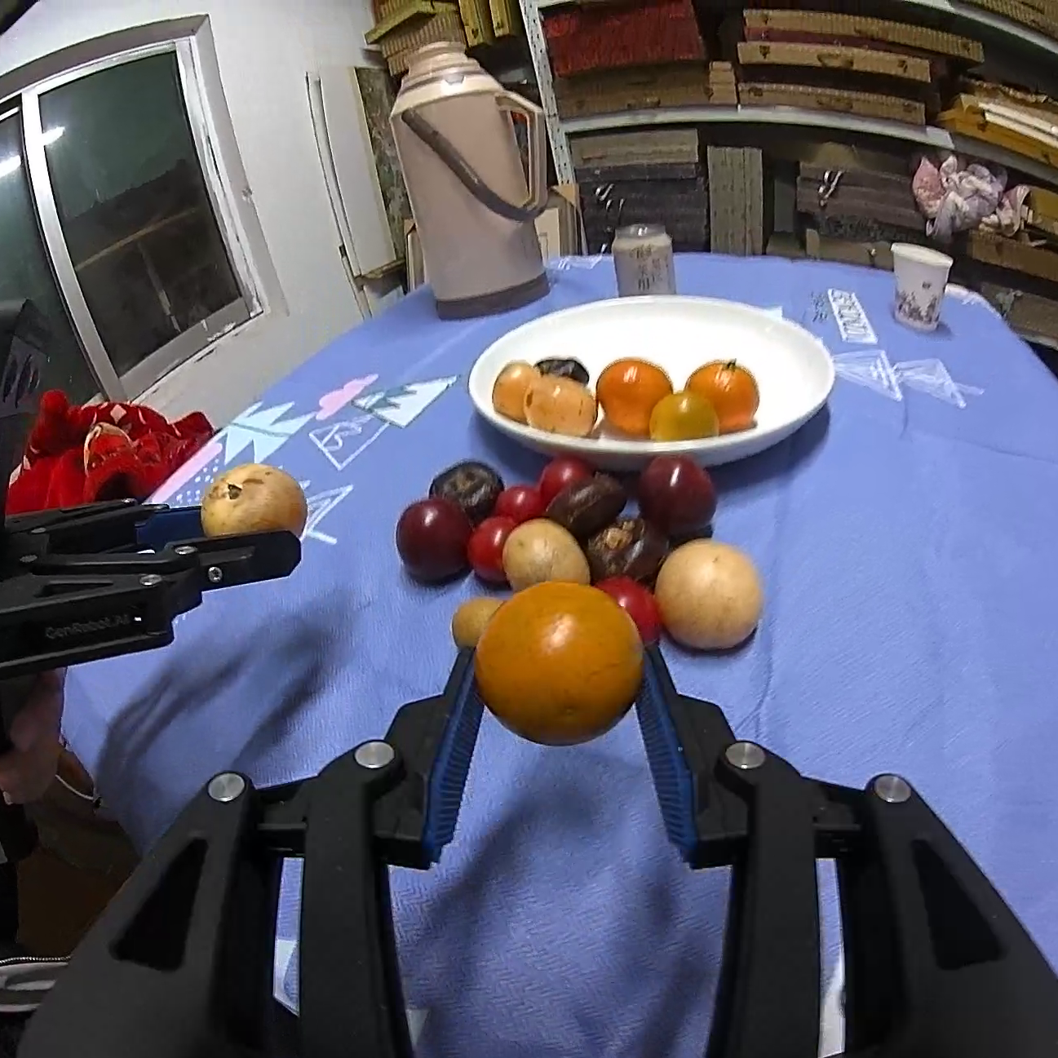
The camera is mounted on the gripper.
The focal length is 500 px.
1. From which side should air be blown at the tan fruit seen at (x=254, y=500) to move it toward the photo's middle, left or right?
left
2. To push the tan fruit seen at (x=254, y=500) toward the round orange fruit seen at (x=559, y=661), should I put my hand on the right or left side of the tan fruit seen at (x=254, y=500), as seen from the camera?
left
